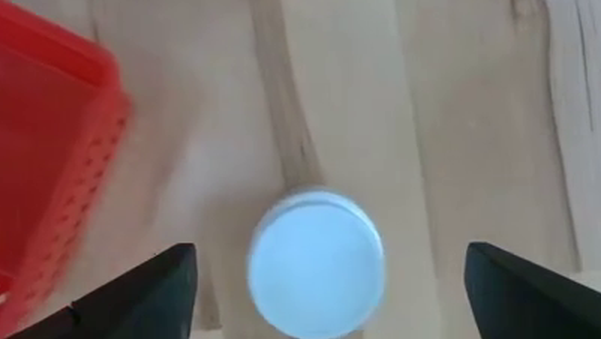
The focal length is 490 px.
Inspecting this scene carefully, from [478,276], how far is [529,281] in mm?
17

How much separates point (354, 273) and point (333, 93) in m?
0.090

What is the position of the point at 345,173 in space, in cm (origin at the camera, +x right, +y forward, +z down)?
(1.8, 19.3, 0.2)

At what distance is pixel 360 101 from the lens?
0.193 m

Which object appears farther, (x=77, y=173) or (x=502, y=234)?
(x=502, y=234)

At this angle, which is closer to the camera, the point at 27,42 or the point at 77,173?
the point at 77,173

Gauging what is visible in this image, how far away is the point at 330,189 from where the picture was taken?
193 mm

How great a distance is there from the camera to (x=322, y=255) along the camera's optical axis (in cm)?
12.3

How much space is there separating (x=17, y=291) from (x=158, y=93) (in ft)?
0.295

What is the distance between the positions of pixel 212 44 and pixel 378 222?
97 millimetres

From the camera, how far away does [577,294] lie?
0.258 ft

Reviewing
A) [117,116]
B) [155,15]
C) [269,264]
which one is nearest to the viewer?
[269,264]

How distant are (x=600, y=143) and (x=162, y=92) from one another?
17.3 centimetres

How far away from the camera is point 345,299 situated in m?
0.123

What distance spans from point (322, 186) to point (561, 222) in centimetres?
9.5

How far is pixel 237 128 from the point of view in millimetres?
194

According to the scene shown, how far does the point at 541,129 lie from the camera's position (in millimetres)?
191

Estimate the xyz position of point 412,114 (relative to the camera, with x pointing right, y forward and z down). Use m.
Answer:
(0.044, 0.192, -0.021)

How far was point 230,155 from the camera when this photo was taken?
0.638 feet

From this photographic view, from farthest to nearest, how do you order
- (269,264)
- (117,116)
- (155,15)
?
1. (155,15)
2. (117,116)
3. (269,264)

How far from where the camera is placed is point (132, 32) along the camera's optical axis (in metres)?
0.196

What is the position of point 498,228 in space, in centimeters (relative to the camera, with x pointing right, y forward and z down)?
(7.8, 19.1, 2.3)
